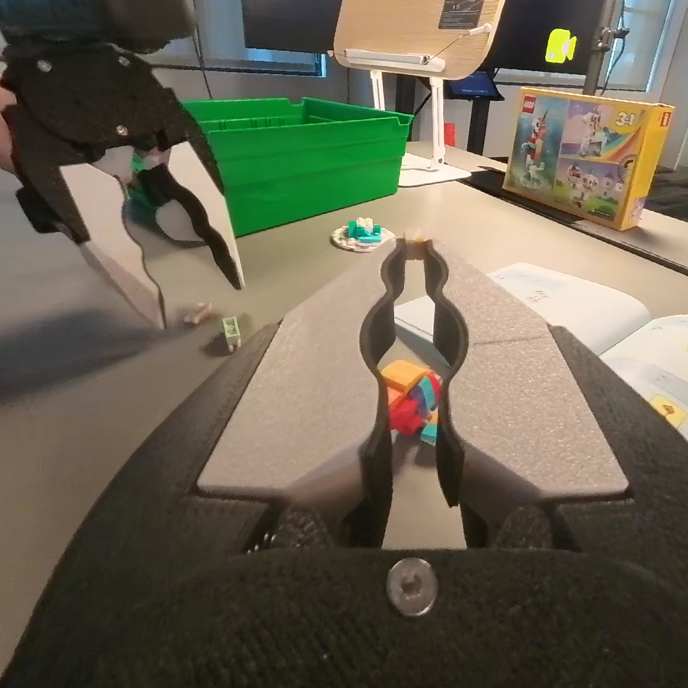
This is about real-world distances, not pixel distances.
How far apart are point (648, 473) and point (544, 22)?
223.0 cm

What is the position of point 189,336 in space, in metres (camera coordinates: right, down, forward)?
(-0.094, -0.009, 0.305)

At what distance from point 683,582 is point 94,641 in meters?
0.069

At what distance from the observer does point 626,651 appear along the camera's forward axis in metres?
0.046

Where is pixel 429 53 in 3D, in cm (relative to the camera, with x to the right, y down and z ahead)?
(12.1, -40.6, 54.8)

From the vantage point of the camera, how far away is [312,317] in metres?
0.101

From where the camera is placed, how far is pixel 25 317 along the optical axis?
0.328 meters

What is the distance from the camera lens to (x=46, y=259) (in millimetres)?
402

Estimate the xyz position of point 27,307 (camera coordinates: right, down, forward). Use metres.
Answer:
(-0.208, -0.030, 0.340)

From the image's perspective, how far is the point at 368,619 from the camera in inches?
2.07

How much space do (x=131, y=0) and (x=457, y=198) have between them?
1.484 ft

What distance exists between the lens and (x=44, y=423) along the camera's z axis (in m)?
0.248

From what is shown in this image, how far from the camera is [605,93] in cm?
377.4

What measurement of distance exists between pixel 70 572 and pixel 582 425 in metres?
0.074

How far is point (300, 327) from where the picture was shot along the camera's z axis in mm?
99

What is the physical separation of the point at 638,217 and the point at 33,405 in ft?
1.927

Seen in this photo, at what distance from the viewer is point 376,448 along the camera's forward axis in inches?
2.94
